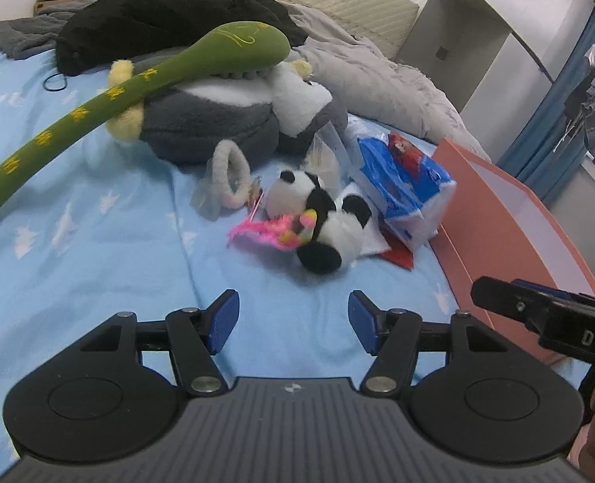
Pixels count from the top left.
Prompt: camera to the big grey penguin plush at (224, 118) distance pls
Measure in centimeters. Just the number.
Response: 26.4

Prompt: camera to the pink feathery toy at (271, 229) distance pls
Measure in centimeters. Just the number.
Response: 23.7

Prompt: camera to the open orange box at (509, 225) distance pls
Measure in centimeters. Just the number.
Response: 26.6

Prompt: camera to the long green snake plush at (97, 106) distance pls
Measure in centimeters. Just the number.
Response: 18.6

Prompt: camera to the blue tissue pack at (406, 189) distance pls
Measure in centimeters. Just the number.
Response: 31.7

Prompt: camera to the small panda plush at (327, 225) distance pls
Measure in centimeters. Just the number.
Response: 26.0

